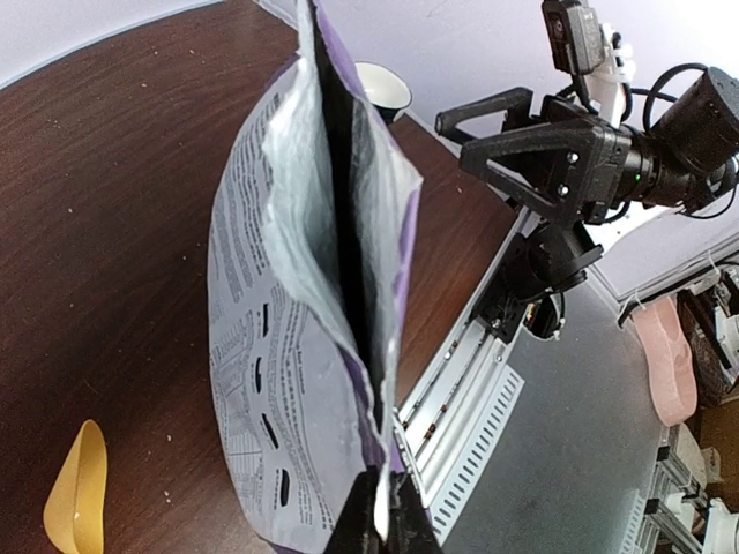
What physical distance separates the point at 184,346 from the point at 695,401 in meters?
0.900

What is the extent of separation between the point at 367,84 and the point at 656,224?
54.1 cm

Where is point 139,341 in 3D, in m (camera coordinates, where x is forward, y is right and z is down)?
(0.317, -0.228, 0.050)

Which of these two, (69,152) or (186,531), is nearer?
(186,531)

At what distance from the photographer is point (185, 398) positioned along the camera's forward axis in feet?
1.040

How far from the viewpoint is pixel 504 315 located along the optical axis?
50.9cm

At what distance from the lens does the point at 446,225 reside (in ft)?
1.799

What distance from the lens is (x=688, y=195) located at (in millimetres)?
235

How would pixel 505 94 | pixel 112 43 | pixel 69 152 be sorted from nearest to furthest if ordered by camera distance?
pixel 505 94 → pixel 69 152 → pixel 112 43

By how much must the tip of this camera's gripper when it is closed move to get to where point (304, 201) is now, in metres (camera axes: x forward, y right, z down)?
(0.014, -0.023, -0.078)

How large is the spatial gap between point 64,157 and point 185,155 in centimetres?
16.0

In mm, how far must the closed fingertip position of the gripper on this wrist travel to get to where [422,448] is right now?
327

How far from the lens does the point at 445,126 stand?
25.6 cm

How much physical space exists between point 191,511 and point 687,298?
121.4cm

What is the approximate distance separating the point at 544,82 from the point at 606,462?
609 millimetres

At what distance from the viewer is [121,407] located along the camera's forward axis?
0.286m

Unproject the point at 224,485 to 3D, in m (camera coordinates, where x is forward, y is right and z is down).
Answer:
(0.299, -0.139, 0.176)

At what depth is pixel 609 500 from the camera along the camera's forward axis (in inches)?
18.43

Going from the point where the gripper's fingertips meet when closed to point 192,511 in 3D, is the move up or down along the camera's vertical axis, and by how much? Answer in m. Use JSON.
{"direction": "down", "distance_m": 0.144}

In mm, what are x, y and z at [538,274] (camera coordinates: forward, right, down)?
(474, 205, -19)

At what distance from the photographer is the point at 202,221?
39.5cm

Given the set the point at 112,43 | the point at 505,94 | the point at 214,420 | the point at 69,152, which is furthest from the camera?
the point at 112,43

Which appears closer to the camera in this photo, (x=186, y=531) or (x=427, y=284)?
(x=186, y=531)

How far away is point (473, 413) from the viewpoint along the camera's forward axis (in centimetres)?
43.8

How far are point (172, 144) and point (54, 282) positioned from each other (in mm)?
220

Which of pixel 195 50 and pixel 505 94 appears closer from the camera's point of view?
pixel 505 94

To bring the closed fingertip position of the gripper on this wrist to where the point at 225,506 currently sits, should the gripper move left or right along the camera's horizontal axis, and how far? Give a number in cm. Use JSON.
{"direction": "left", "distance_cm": 13.9}
